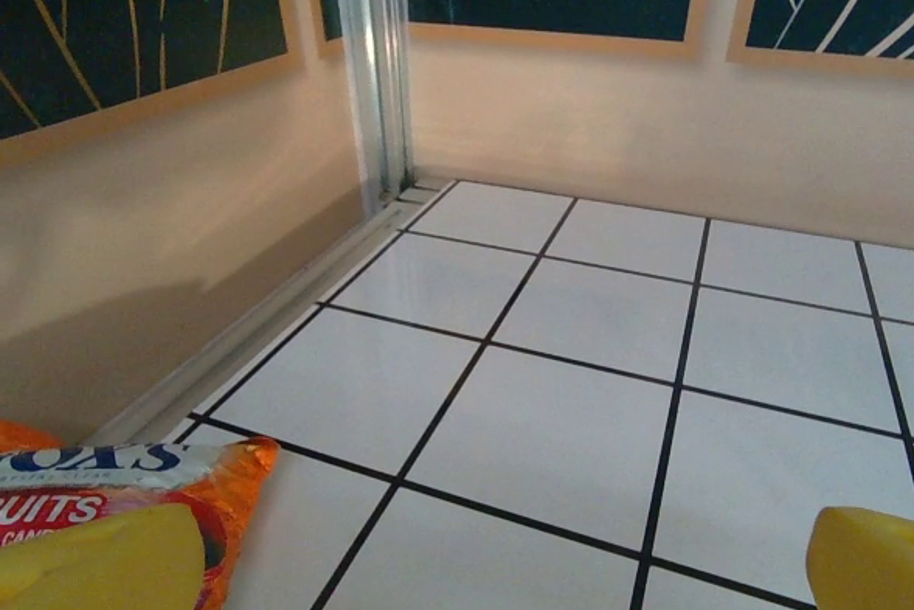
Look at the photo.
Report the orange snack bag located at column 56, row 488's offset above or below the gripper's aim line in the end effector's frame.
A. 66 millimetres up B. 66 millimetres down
B.

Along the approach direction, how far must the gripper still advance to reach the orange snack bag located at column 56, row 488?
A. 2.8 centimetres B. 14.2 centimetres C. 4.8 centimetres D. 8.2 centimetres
D.

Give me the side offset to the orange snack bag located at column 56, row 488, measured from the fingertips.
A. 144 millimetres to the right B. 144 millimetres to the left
B.

